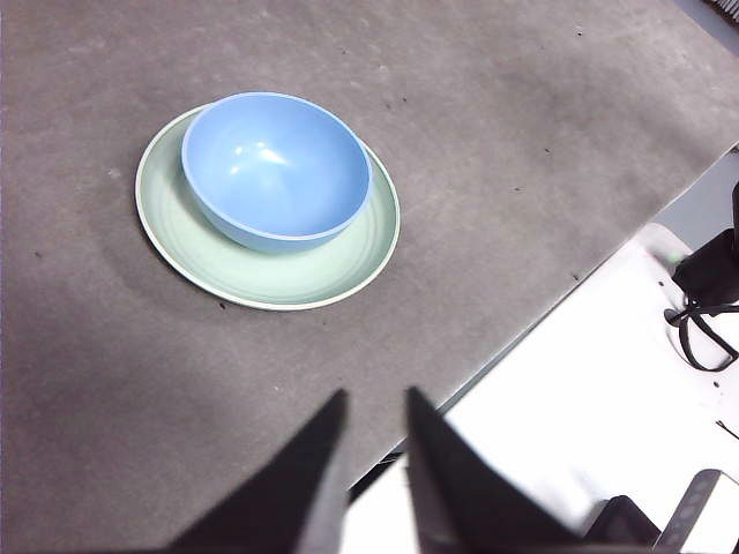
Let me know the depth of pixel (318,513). about 85 millimeters
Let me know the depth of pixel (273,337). about 375 millimeters
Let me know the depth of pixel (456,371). about 407 millimeters
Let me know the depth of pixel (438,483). about 82 millimeters
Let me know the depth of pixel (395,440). about 365 millimeters
